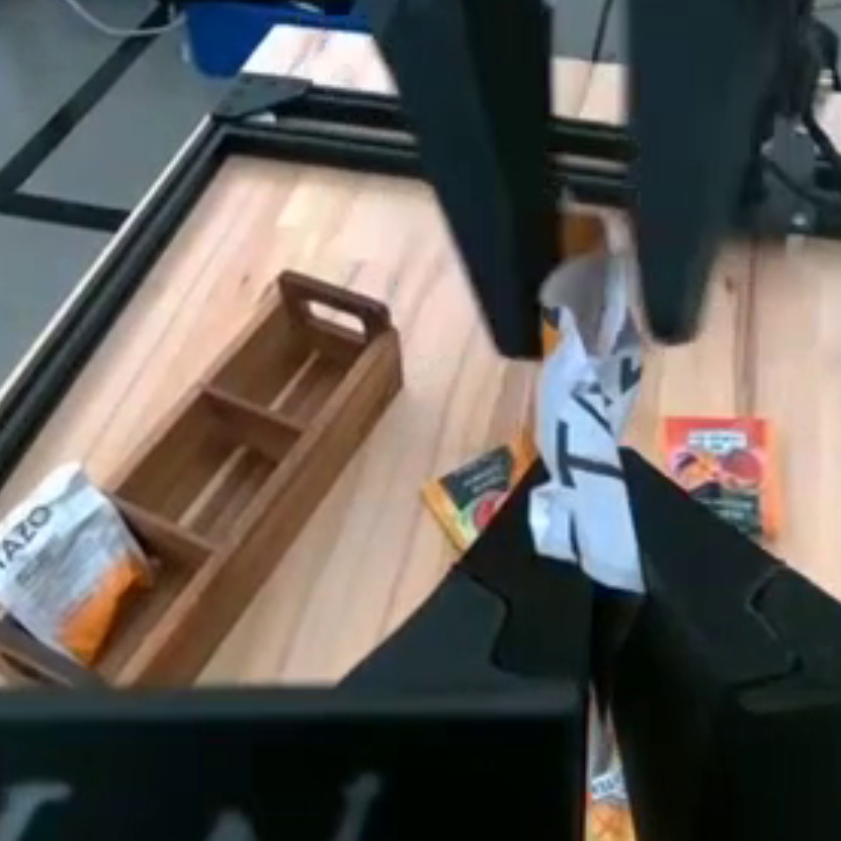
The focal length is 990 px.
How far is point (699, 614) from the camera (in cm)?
6.8
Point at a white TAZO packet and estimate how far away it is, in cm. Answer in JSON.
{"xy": [59, 563], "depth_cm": 42.7}
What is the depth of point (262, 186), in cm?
71.3
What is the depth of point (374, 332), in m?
0.55
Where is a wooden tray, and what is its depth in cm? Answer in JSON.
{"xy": [302, 384], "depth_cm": 57.7}
